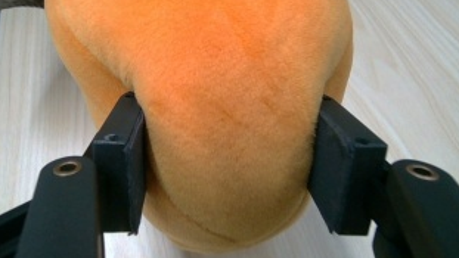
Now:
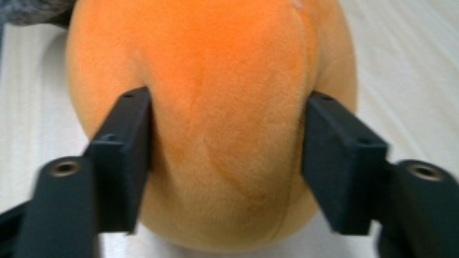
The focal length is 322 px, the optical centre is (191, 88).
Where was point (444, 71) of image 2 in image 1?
[446, 85]
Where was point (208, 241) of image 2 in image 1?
moved
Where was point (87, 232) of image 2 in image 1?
on the gripper
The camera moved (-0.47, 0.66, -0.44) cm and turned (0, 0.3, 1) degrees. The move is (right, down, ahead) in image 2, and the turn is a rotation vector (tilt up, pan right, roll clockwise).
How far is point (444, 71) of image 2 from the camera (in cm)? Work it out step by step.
Same point in image 1: (446, 85)
Lens distortion: small
Without the rotation = (446, 85) rotated by (0, -0.3, -1) degrees = (443, 81)
Shift in y = 81 − 71 = 10 px
Pixels from centre = 81 − 88 = -7 px
Depth = (focal length × move down − pixels from centre × move ahead) / shift = (322 × 0.66 − (-7) × (-0.44)) / 10 = (212.52 − 3.08) / 10 = 209.44 / 10 = 20.9 cm
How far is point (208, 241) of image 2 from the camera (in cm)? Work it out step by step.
Same point in image 1: it moved, so can't triangulate
Depth ≈ 9.3 cm
